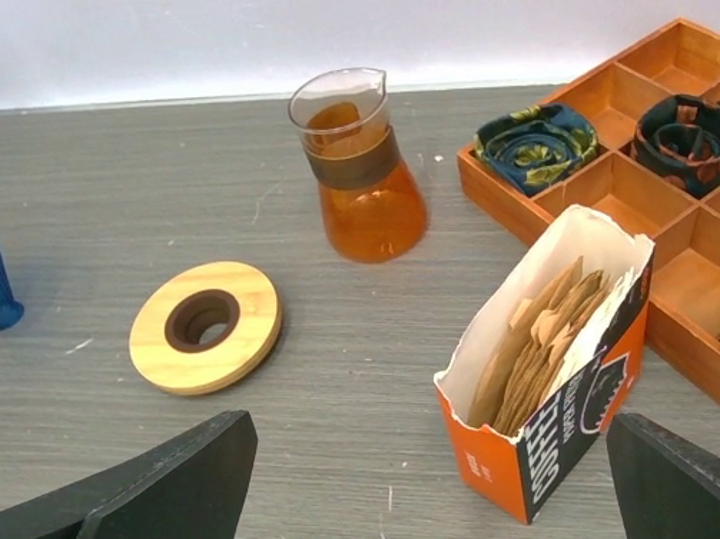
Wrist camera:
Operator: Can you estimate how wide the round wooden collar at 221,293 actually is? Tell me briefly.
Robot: About 12 cm across.
